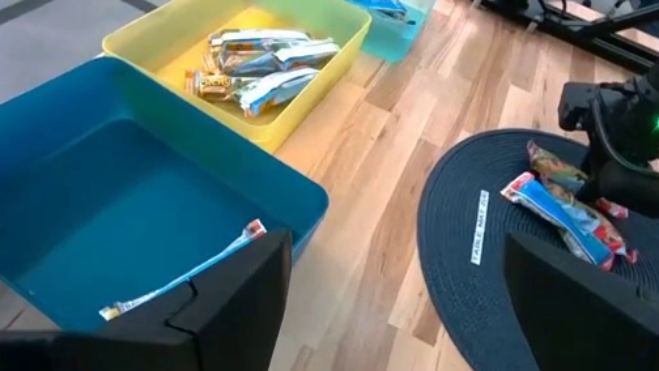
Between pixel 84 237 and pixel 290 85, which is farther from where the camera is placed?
pixel 290 85

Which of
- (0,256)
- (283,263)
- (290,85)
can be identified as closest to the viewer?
(283,263)

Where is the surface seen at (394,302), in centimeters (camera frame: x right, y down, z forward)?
(5.8, 10.3, 37.1)

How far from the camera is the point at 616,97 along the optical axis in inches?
15.65

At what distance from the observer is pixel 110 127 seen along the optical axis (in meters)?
0.434

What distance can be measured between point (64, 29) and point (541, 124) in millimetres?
1822

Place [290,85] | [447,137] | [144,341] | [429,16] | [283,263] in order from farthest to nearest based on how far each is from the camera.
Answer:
[429,16]
[447,137]
[290,85]
[283,263]
[144,341]

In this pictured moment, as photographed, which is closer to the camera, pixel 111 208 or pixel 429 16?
pixel 111 208

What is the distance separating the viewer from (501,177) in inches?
19.02

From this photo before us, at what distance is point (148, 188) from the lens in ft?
1.314

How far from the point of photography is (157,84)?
0.388 m

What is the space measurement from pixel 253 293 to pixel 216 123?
12.45 inches

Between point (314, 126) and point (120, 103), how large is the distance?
0.195 meters

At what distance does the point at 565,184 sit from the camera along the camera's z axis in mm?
471

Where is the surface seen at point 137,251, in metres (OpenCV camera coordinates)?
(-0.157, 0.054, 0.364)

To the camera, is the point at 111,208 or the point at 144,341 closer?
the point at 144,341

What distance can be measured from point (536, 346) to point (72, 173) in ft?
1.360

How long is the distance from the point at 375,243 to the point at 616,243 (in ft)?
0.860

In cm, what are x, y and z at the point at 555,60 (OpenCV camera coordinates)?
(37.6, -20.9, 67.0)

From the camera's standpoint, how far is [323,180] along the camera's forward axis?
1.444ft

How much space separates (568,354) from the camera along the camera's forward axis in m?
0.076

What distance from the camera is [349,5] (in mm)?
520

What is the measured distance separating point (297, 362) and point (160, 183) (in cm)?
20.5
